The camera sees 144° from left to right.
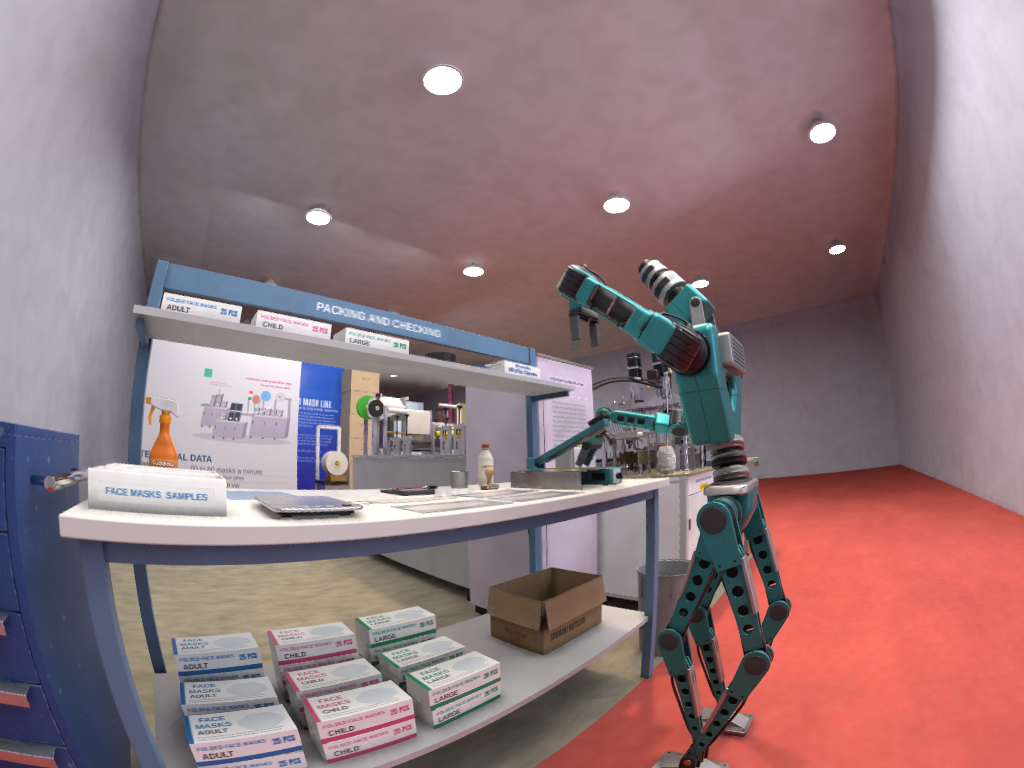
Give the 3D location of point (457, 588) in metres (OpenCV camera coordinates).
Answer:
(-0.397, 1.489, 2.685)

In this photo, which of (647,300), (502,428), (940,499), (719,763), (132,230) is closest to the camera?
(719,763)

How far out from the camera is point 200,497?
1.575ft

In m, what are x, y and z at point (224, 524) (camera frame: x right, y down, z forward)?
(-0.403, 0.197, 0.447)

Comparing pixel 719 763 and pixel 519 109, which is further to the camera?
pixel 519 109

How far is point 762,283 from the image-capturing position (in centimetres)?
779.1

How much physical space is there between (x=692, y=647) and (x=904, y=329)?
8.24 m

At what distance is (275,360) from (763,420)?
11324 millimetres

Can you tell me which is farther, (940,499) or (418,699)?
(940,499)

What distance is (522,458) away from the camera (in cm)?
207.6

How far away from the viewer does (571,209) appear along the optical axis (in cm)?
558.2

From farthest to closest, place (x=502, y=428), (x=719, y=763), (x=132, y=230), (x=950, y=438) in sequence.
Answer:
(x=132, y=230)
(x=950, y=438)
(x=502, y=428)
(x=719, y=763)

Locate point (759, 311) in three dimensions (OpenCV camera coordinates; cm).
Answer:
(673.3, -197.2, 952.5)

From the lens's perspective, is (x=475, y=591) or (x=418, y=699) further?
(x=475, y=591)

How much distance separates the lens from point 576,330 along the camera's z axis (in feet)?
3.95

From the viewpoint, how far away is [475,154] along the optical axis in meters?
4.36

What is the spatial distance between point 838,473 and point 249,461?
1194.8 centimetres

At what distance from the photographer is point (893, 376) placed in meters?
6.98

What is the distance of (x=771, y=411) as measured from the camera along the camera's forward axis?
9594 millimetres

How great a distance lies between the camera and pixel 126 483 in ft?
1.29

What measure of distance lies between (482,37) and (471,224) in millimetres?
3339

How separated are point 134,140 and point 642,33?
18.359 ft

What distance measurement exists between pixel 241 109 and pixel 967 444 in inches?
366.68
